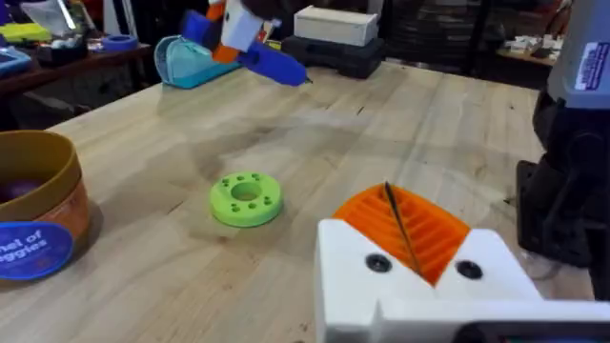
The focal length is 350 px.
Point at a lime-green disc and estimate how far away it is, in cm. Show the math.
Location: (245, 199)
Endpoints: (210, 199), (281, 199)
Size in the image = 281 - 210 = 71 px
True size ≈ 8.4 cm
Distance from the camera = focal length * true size / size in the image = 350 * 8.4 / 71 = 41.4 cm
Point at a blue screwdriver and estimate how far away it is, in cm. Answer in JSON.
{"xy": [272, 61], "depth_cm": 48.5}
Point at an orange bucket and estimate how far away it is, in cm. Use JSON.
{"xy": [33, 215], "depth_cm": 29.7}
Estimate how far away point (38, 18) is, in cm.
131.6
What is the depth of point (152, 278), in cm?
33.9
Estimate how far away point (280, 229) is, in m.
0.402
